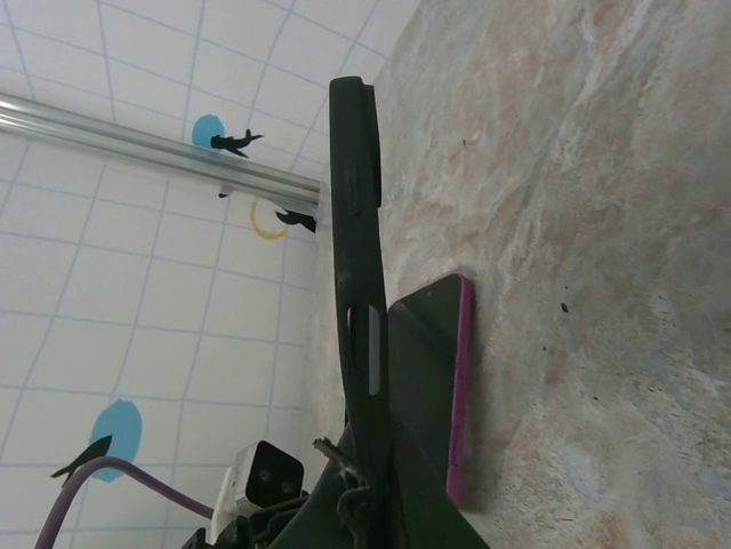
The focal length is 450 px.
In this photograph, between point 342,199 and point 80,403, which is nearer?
point 342,199

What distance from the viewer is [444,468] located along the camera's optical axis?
21.9cm

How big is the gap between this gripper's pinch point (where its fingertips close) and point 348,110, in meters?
0.079

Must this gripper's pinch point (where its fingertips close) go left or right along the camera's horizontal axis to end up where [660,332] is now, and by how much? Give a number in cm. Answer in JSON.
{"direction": "right", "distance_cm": 9.4}

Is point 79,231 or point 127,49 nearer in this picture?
point 127,49

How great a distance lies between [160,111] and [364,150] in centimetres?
56.8

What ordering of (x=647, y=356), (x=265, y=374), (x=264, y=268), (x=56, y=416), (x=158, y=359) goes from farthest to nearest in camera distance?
(x=264, y=268), (x=265, y=374), (x=158, y=359), (x=56, y=416), (x=647, y=356)

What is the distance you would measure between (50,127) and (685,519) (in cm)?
70.8

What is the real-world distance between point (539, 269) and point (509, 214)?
1.58 inches

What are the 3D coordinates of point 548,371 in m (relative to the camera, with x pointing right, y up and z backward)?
(0.075, -0.040, -0.187)

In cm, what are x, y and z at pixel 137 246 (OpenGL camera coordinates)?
(-30.1, 3.7, -57.6)

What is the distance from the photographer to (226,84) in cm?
53.0

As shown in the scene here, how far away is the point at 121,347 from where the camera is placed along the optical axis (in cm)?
52.5

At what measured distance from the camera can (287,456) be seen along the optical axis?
0.968 feet

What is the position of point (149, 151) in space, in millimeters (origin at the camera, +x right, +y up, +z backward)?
(-300, 168, -604)

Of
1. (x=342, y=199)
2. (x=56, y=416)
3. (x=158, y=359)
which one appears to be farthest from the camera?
(x=158, y=359)

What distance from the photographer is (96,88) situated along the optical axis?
0.538 m

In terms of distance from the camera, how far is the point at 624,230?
16.7 centimetres

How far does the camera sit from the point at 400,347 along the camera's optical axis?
29.1 centimetres

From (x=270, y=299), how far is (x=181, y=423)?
19.4 cm

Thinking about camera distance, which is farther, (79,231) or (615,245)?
(79,231)

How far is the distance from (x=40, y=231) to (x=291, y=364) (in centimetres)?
34.6

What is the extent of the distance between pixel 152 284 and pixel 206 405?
0.552 feet

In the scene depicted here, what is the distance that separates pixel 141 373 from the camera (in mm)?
523

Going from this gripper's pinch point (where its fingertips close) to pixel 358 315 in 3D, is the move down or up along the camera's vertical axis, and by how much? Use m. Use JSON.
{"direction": "up", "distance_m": 0.027}

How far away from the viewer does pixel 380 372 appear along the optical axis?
0.269 ft

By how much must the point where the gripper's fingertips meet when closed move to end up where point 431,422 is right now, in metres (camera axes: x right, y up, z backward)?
(0.031, -0.045, -0.145)
